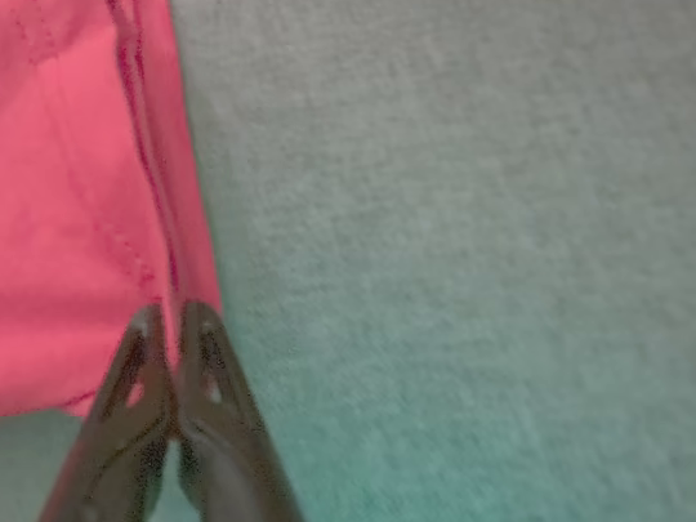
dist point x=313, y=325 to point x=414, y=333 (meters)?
0.018 m
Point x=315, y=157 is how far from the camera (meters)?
0.135 m
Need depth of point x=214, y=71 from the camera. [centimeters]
14.1 cm
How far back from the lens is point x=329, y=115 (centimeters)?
13.9 cm
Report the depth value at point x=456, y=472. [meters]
0.118 m
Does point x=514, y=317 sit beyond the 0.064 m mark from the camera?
yes
